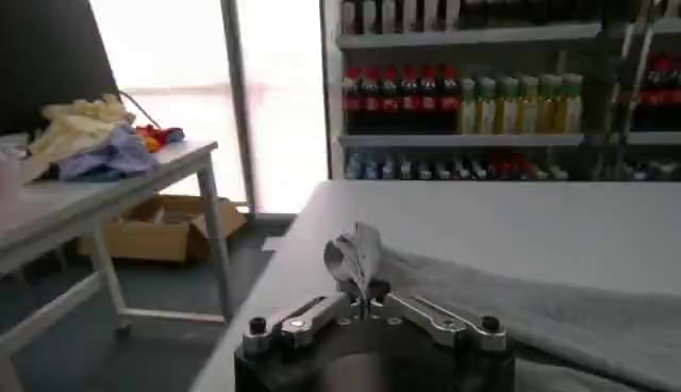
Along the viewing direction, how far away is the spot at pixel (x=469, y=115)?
1.29 metres.
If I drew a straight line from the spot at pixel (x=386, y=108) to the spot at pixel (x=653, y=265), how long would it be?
1.06 metres.
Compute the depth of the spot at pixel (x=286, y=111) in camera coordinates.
2.01 metres.
